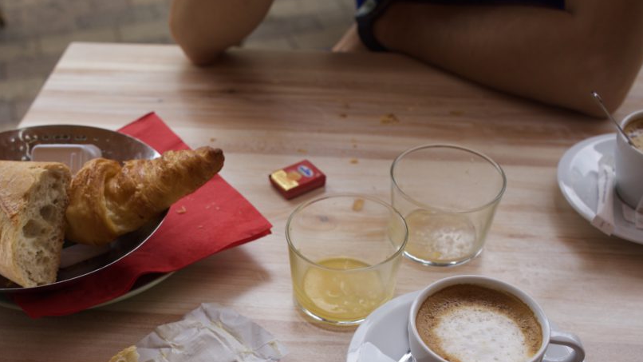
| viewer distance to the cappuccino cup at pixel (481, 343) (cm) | 51.6 |
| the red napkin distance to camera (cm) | 65.9 |
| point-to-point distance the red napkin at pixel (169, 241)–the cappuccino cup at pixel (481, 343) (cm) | 24.9 |
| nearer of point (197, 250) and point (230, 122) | point (197, 250) |
